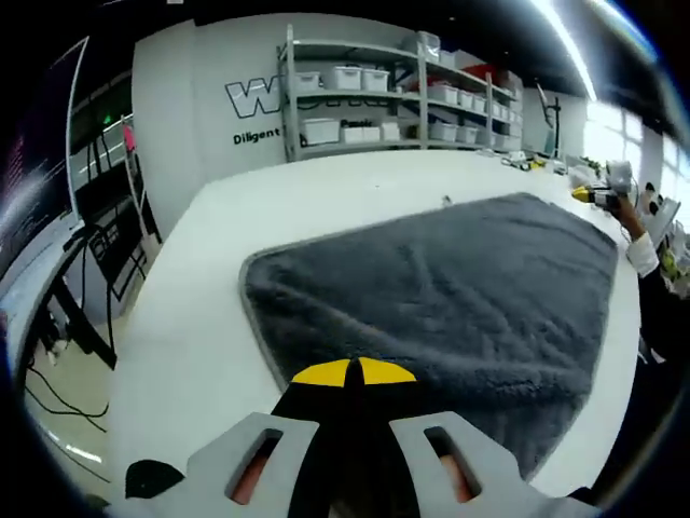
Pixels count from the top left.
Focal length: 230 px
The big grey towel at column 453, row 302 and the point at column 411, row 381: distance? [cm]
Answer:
12.2 cm
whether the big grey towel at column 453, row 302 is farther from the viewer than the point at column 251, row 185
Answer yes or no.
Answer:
no
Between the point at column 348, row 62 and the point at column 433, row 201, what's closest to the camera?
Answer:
the point at column 433, row 201
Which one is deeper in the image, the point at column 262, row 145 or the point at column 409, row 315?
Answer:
the point at column 262, row 145
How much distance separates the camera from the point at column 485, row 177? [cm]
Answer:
61.7 cm
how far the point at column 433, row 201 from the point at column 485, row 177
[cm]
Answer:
38.6 cm
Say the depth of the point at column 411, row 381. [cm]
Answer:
8.3 cm
